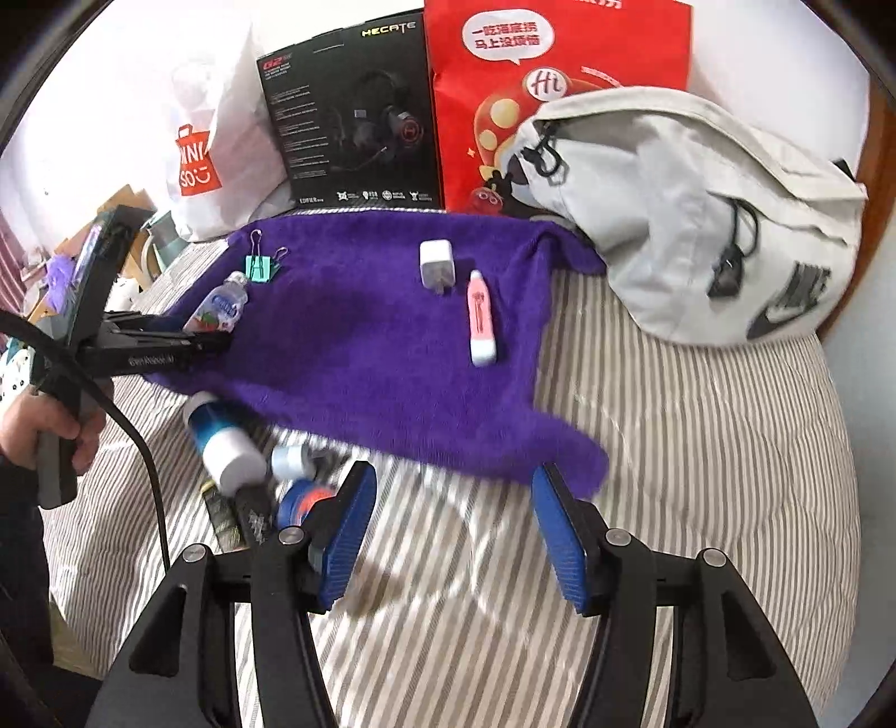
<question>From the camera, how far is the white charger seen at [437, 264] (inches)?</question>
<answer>9.9 inches.</answer>
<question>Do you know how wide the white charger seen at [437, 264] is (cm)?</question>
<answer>2.7 centimeters.</answer>
